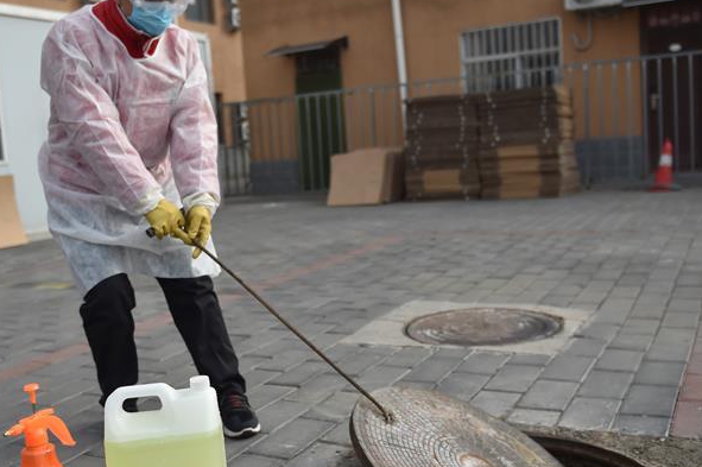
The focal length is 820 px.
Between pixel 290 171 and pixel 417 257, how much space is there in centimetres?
1048

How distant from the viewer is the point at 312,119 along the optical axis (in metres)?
17.8

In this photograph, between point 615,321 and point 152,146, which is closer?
point 152,146

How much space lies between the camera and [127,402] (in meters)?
3.25

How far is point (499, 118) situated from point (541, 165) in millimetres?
966

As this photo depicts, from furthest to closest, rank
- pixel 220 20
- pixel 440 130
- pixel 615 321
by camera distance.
1. pixel 220 20
2. pixel 440 130
3. pixel 615 321

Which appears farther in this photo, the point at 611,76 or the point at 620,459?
the point at 611,76

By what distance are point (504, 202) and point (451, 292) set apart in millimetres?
6774

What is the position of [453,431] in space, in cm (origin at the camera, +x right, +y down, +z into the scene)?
(33, 65, 269)

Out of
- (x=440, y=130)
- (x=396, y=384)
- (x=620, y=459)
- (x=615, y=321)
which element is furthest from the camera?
(x=440, y=130)

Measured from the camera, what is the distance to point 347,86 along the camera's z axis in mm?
16907

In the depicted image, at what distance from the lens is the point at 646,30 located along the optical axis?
1431cm

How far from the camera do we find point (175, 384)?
388 centimetres

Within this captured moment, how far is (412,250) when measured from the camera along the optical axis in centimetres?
786

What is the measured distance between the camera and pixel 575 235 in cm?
804

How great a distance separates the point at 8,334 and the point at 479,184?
29.1ft

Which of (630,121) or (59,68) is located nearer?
(59,68)

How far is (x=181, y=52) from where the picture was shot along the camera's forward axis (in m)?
3.18

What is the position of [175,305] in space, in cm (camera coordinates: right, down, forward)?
(-69, 29, 322)

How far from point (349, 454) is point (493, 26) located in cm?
1343

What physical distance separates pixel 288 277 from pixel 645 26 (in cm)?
1014

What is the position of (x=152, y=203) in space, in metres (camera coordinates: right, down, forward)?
(-0.68, -0.10, 2.78)

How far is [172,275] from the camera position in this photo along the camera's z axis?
3136mm
